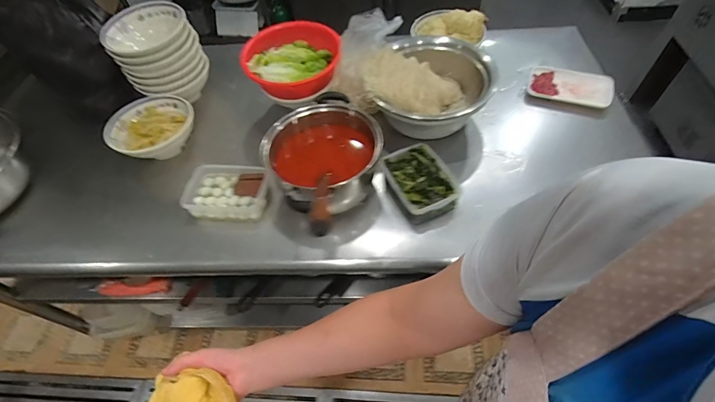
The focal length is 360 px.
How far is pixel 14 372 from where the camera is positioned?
1.489 metres

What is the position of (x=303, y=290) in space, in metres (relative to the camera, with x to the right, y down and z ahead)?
(-0.160, 0.270, 1.072)

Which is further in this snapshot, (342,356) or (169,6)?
(169,6)

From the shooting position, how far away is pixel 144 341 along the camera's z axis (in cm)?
149.0

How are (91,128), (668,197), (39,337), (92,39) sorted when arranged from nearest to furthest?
(668,197), (92,39), (91,128), (39,337)

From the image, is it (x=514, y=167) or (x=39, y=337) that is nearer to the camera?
(x=514, y=167)

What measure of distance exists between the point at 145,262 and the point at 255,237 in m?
0.252

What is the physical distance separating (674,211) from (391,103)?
73.5cm

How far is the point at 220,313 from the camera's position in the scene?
135.8 cm

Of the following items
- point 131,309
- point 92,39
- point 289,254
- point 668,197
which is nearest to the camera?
point 668,197

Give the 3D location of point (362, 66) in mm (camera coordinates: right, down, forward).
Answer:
(13, -346, 928)

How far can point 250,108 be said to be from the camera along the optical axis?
1130 mm

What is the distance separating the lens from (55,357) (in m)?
1.507

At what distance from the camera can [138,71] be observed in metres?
1.016

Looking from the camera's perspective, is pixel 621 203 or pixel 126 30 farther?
pixel 126 30

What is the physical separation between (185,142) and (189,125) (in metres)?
0.081

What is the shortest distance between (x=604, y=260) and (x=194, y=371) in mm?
467

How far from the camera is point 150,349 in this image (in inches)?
58.53

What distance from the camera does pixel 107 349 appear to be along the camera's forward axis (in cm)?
149.3

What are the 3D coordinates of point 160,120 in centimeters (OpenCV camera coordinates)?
(-54.4, -22.3, 100.0)

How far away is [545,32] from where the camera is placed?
114.5 centimetres

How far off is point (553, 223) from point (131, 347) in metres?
1.725

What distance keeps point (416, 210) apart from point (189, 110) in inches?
26.63
